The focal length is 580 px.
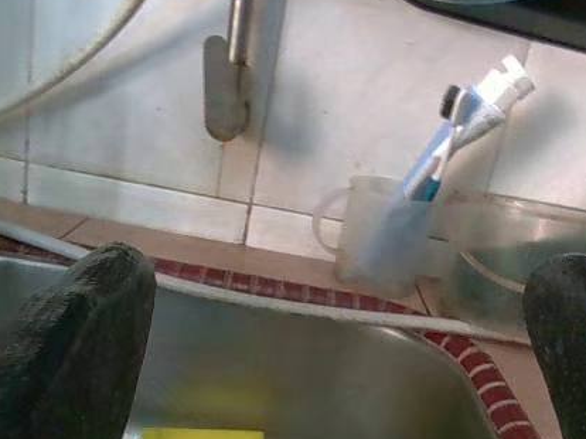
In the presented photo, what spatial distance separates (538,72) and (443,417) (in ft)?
0.887

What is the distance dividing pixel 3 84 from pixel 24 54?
0.030 metres

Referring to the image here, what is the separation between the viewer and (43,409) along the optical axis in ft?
0.198

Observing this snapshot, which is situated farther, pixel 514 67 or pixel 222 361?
pixel 222 361

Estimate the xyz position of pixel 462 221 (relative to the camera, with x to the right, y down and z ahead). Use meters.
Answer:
(0.115, 0.002, 0.389)

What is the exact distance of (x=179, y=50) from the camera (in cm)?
44.1

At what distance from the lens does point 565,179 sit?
1.526 feet

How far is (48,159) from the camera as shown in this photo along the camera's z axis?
1.527 feet

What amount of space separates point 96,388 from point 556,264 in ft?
0.248

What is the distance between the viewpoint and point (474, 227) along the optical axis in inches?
15.01

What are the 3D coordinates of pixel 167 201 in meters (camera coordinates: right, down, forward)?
(-0.104, -0.014, 0.473)

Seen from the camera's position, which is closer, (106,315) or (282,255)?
(106,315)

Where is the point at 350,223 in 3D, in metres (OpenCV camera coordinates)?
(0.043, 0.003, 0.429)

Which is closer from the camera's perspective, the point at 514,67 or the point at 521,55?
the point at 514,67

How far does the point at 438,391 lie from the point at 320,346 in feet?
0.284

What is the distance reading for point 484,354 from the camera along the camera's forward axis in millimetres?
370

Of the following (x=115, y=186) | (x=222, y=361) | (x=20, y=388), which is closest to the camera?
(x=20, y=388)

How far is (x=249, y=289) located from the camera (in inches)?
16.13

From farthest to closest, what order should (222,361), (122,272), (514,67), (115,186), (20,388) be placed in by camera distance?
1. (115,186)
2. (222,361)
3. (514,67)
4. (122,272)
5. (20,388)

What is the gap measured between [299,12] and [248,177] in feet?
0.435

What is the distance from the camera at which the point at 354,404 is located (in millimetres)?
413

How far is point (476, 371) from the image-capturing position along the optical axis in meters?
0.355

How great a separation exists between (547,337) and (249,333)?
326mm
